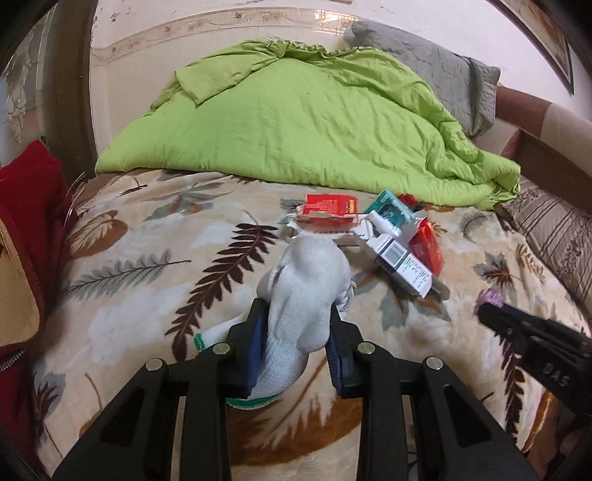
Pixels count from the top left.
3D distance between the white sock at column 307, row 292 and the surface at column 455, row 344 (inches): 8.5
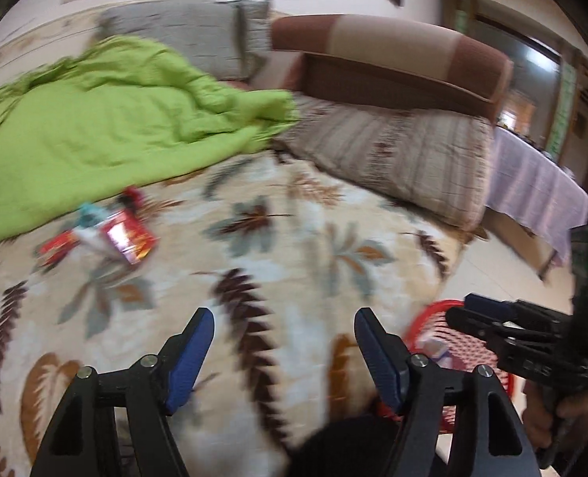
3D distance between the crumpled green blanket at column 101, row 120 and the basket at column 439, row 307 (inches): 31.2
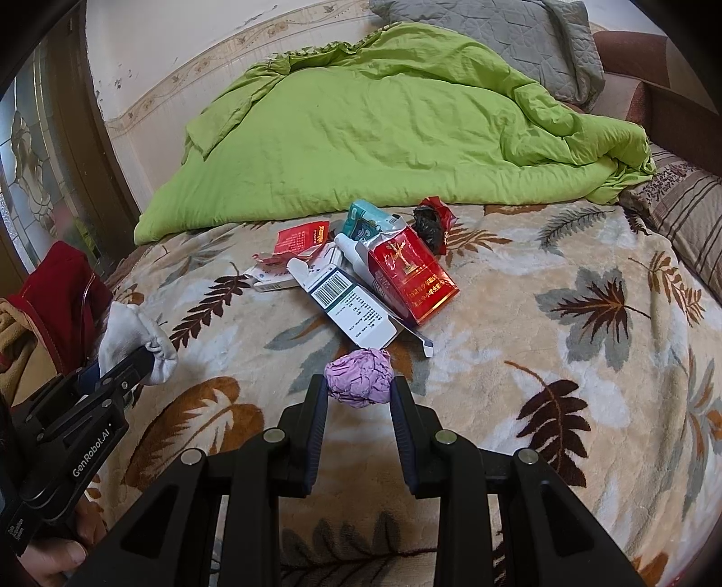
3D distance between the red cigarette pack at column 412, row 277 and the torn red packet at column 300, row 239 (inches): 6.1
